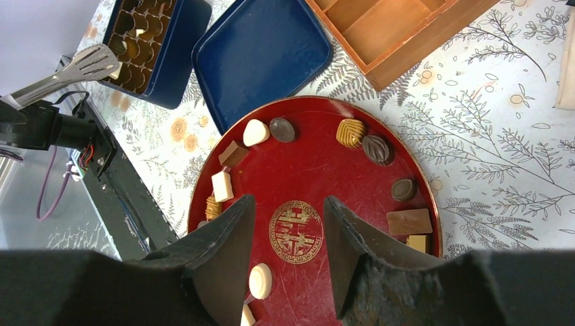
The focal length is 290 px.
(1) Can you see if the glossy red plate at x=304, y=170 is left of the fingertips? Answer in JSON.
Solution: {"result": false}
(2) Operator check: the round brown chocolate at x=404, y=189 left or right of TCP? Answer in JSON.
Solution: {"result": "right"}
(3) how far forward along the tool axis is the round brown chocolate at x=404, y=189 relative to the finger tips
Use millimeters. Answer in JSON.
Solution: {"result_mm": 74}
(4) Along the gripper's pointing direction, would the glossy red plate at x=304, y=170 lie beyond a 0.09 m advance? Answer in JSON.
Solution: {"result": true}
